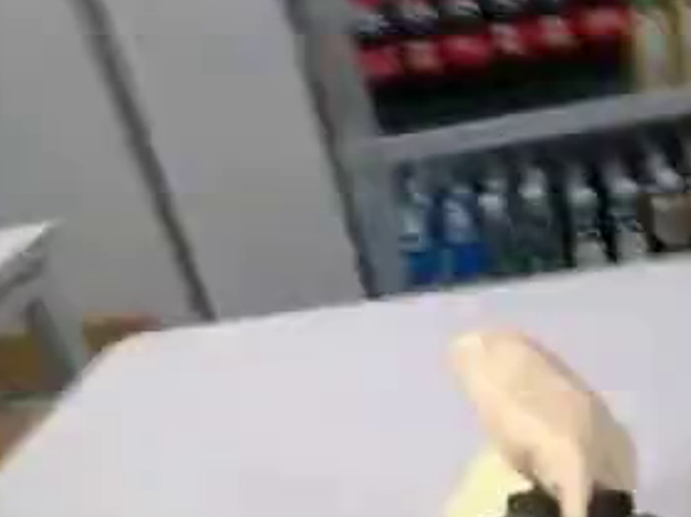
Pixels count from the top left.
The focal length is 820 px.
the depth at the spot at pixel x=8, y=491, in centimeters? About 54.2 centimeters
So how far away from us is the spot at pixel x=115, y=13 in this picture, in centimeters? About 200.9 centimeters
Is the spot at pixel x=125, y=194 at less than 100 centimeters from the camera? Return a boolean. False
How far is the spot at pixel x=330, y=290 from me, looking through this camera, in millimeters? About 2179 millimeters
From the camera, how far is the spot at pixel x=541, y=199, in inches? About 52.6 inches
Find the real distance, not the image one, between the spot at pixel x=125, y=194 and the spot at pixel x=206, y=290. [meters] About 0.307 meters
